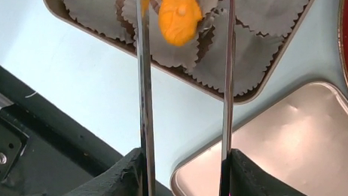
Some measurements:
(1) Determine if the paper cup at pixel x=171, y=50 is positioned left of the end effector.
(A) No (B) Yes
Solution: B
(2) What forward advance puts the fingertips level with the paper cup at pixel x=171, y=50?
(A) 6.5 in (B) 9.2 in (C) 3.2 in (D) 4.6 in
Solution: D
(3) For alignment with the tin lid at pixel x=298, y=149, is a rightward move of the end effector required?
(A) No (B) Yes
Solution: B
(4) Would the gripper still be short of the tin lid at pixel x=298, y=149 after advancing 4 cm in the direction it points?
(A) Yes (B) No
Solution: A
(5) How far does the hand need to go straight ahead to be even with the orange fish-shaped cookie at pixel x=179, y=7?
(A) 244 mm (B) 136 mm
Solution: B
